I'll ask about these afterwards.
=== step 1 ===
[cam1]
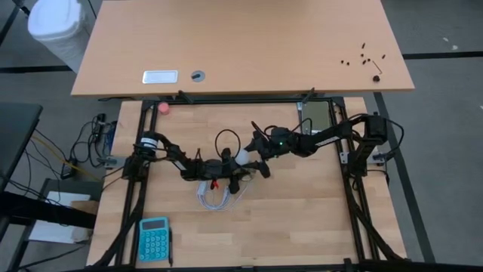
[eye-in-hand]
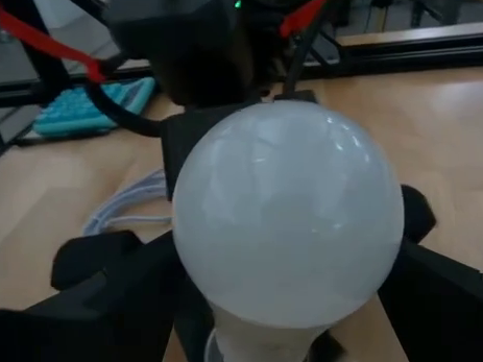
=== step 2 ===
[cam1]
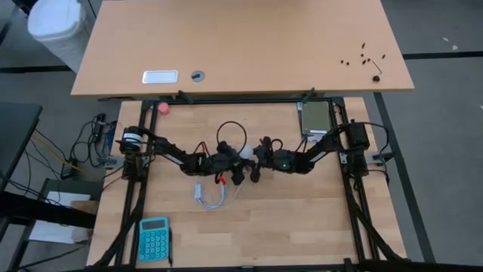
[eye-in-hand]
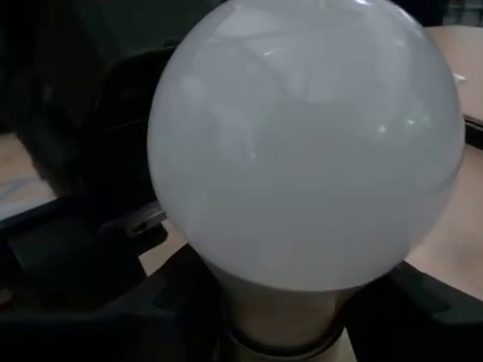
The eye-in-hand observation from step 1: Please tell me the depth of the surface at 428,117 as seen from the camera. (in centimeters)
37
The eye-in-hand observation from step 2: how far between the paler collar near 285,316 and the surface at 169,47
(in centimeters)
8
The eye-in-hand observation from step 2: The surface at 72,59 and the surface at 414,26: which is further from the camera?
surface at 72,59
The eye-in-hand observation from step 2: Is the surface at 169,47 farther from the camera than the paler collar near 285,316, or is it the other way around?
surface at 169,47
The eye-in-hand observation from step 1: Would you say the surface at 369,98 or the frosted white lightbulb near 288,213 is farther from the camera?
surface at 369,98
